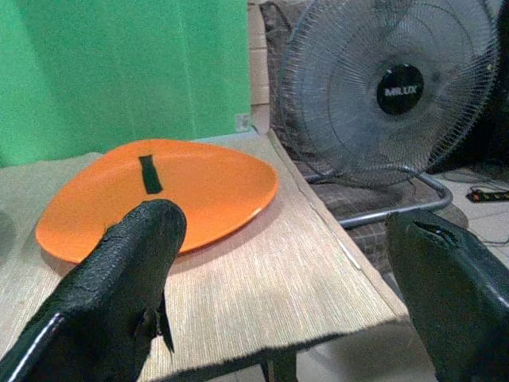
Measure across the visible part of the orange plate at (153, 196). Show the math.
Real span ≈ 23.0 cm
Edge pixels: (47, 207), (277, 184)
Span in pixels = √((277 - 47)² + (207 - 184)²) = 231 px
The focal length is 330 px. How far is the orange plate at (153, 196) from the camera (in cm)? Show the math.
Distance from the camera = focal length · real span / span in pixels = 330 · 23.0 / 231 = 32.9 cm
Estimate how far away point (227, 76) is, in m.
0.454
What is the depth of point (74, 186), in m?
0.355
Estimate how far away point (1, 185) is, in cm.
38.4
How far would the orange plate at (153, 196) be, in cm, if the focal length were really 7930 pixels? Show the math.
Distance from the camera = focal length · real span / span in pixels = 7930 · 23.0 / 231 = 789.6 cm
